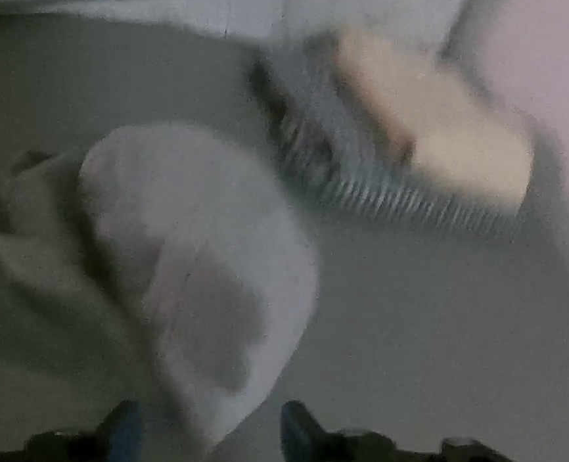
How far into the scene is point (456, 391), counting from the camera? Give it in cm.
32.9 cm
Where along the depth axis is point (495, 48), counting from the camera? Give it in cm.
55.1 cm
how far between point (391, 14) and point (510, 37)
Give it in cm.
15.3 cm
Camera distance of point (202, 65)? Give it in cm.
50.7 cm
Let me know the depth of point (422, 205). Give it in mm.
435 mm
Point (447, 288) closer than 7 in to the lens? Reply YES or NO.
NO
